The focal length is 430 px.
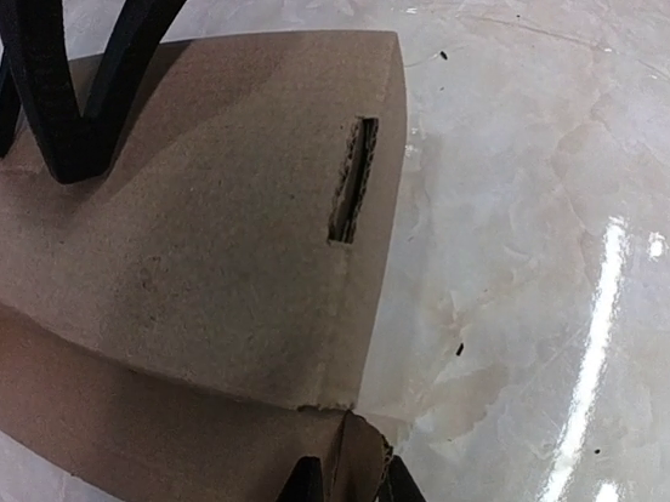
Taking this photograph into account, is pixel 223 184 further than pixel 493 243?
No

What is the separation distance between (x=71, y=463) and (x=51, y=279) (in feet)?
0.264

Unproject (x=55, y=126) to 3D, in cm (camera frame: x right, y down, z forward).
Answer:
(-6.0, -2.7, 7.7)

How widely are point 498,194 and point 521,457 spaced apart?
8.4cm

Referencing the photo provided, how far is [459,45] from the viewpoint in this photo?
16.4 cm

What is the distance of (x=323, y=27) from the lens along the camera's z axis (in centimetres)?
18.2

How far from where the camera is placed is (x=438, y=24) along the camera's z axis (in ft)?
0.559

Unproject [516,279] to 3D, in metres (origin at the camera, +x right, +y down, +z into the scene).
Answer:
(0.056, 0.009, 0.124)

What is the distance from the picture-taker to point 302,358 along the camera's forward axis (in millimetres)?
77

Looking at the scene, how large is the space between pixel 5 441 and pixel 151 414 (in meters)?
0.088

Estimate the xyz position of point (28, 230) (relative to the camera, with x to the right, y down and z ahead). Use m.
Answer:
(-0.086, -0.006, 0.099)

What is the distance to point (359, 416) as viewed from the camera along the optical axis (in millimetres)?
116

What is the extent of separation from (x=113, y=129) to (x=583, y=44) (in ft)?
0.615

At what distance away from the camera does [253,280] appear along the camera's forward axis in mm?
83

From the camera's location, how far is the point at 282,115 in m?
0.094

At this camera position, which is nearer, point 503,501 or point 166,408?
point 503,501

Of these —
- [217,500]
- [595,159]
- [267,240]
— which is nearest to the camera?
[267,240]

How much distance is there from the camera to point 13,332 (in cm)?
14.2

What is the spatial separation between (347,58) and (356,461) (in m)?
0.105

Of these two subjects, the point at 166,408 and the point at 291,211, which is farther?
the point at 166,408

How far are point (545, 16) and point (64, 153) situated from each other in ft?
0.656

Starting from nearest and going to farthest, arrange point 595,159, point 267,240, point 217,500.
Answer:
1. point 267,240
2. point 217,500
3. point 595,159

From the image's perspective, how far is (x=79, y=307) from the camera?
0.286ft
